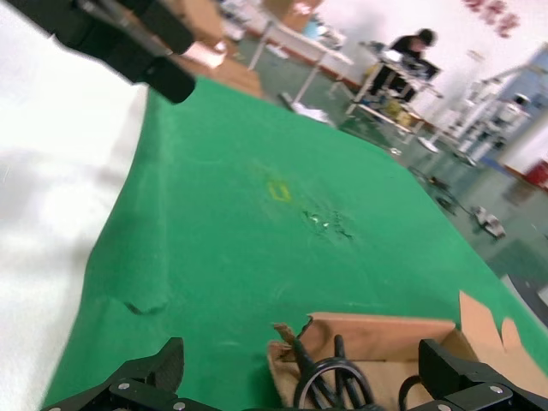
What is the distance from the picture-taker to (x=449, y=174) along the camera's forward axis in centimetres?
455.3

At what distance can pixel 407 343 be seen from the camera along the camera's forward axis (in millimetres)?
308

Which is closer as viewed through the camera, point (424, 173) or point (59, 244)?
point (59, 244)

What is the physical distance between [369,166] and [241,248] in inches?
17.95

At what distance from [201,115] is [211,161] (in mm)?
118

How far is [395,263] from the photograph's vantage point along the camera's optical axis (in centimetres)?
46.8

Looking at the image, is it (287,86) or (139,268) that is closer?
(139,268)

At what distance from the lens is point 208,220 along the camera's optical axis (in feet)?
1.136

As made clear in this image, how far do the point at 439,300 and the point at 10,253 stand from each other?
473mm

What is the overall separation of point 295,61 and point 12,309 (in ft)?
17.462

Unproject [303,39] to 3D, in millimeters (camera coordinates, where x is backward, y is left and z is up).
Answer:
(-2656, -220, 1336)

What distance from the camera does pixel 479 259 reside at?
2.043 feet

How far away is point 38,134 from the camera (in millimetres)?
322

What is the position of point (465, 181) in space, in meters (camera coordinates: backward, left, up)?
(-4.675, -2.659, 0.372)

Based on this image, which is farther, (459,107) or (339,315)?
(459,107)

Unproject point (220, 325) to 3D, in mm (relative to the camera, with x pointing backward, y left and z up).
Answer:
(-262, 43, -93)

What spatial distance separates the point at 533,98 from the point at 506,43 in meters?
1.063

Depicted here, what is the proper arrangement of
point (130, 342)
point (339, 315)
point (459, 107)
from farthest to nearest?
1. point (459, 107)
2. point (339, 315)
3. point (130, 342)

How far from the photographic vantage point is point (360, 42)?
15.192 feet

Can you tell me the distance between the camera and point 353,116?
14.598ft

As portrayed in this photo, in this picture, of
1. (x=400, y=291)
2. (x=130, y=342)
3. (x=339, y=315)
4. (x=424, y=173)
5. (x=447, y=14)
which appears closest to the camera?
(x=130, y=342)

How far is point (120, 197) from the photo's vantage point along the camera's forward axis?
28.2 centimetres

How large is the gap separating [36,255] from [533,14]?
21.504 feet
